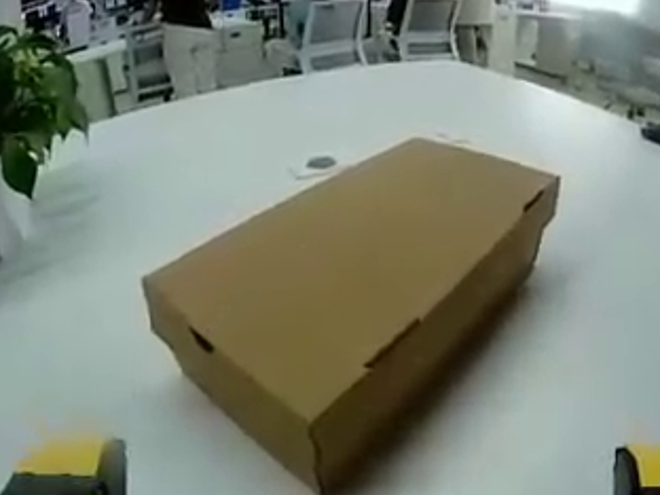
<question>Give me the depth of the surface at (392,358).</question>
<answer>Around 21.7 centimetres.</answer>
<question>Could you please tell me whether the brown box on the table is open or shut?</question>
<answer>The brown box is shut, with its lid on.</answer>
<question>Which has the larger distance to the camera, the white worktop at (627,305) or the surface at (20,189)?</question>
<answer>My answer is the surface at (20,189).</answer>
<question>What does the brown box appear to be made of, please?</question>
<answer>Brown cardboard</answer>
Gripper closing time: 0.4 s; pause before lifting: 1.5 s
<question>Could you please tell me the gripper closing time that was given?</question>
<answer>The gripper closing time given is 0.4 s.</answer>
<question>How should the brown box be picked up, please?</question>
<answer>Grip it gently by opposite sides of its lower part and keep it level, so that it isn't crushed and the lid doesn't come off.</answer>
